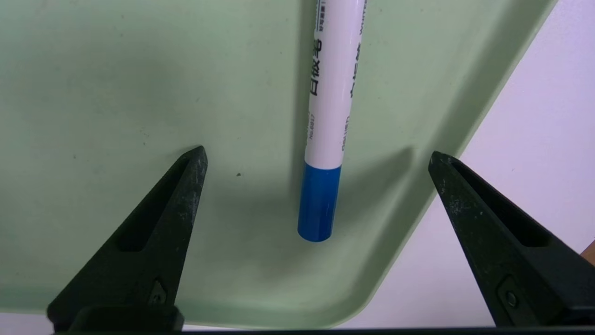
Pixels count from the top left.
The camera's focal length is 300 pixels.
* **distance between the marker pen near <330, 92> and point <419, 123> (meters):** 0.049
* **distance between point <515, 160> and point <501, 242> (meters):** 0.088
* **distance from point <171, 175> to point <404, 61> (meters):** 0.095
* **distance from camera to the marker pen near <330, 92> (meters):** 0.104
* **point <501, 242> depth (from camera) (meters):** 0.081
